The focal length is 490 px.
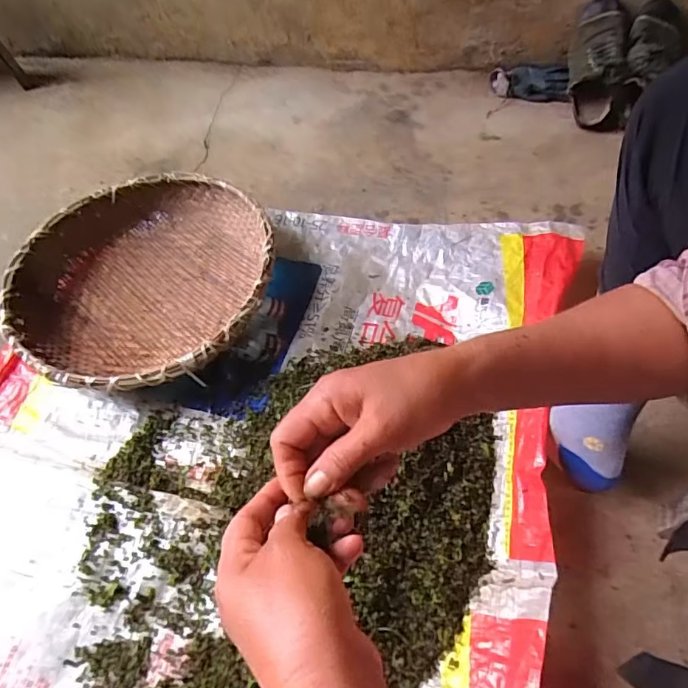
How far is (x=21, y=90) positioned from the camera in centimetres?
135.2

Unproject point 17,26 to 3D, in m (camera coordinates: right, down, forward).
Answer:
(-0.862, -0.838, 1.327)

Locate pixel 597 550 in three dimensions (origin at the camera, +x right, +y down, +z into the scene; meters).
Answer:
(0.325, 0.264, 0.621)

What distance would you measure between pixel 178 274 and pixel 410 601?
2.264 ft

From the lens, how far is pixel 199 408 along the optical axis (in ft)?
2.59

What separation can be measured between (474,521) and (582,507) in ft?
0.49

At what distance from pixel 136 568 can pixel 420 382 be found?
567 millimetres

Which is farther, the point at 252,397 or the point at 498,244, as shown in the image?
the point at 498,244

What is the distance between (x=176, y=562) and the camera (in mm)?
665

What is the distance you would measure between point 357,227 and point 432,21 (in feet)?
1.89

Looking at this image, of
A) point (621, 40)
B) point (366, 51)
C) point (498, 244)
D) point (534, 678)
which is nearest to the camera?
point (534, 678)

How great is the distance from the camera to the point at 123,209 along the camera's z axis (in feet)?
3.18

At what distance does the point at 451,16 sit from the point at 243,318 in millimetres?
869

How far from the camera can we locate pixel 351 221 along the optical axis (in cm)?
95.4

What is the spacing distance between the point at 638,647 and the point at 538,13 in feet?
3.90

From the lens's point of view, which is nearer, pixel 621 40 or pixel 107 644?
pixel 107 644

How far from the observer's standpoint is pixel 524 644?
51.4 cm

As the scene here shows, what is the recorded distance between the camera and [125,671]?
0.61 meters

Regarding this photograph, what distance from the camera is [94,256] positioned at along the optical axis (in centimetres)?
96.6

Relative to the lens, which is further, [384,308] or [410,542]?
[384,308]

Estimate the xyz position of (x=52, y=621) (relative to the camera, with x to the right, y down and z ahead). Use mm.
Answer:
(-370, 353, 639)

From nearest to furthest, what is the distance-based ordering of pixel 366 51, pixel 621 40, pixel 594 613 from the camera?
pixel 594 613, pixel 621 40, pixel 366 51

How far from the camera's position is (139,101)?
4.149 ft
